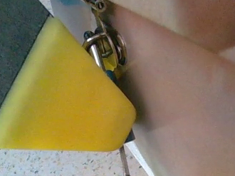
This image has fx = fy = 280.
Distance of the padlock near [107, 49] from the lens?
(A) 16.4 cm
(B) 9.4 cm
(B)
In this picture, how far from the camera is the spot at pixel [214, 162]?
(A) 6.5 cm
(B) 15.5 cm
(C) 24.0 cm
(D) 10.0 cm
(A)
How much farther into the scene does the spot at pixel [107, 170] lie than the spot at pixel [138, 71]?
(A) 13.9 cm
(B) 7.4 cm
(A)
